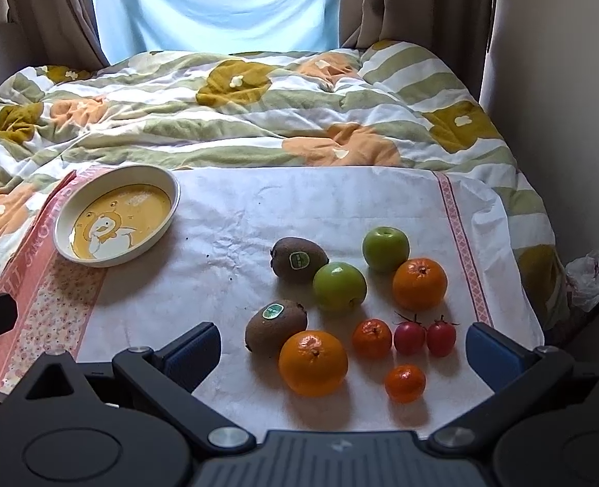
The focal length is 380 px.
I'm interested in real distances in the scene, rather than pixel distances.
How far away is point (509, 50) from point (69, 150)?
5.100 feet

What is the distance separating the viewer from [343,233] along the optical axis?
492mm

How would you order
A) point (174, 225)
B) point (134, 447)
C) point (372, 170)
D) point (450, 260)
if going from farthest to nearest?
point (372, 170) > point (174, 225) > point (450, 260) > point (134, 447)

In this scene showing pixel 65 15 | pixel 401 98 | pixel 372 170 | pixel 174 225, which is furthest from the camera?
pixel 65 15

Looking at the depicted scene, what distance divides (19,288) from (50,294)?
0.194 feet

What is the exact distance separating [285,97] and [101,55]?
1.127 m

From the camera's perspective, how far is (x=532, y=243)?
0.669m

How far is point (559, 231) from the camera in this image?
0.948 metres

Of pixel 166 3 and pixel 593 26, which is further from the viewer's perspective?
pixel 166 3

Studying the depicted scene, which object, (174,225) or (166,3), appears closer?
(174,225)

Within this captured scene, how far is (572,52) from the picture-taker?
76.9cm

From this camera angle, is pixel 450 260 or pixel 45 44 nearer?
pixel 450 260

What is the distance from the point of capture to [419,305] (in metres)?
0.387

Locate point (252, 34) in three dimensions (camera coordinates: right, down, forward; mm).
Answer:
(-231, -932, 1543)

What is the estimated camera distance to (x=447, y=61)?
4.548ft

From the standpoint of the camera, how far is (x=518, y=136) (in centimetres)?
116.0

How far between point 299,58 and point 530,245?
1.097m

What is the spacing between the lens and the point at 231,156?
0.914 metres

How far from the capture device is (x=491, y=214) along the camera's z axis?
0.470m

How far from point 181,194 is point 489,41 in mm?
1394

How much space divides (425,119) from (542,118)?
16.20 inches

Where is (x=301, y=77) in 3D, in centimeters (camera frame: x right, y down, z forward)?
(0.0, -49.6, 108.0)

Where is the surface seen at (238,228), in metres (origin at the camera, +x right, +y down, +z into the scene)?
(-0.081, -0.019, 0.505)
